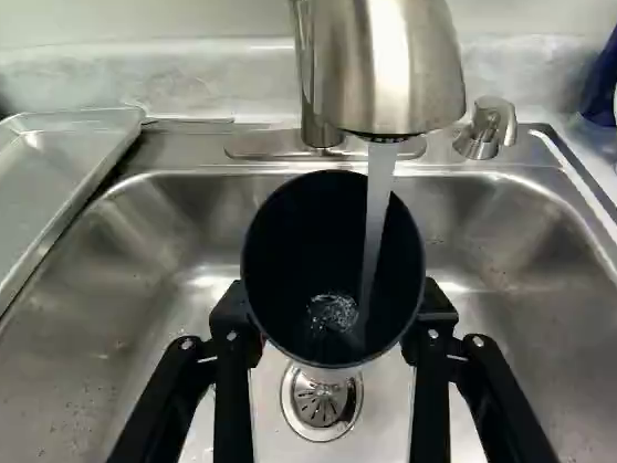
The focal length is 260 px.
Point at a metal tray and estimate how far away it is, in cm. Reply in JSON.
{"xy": [35, 167], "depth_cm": 33.9}
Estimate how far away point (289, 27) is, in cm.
32.9
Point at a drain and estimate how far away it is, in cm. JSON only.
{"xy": [321, 412], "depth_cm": 35.1}
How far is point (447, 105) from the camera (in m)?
0.08
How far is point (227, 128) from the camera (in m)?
0.38
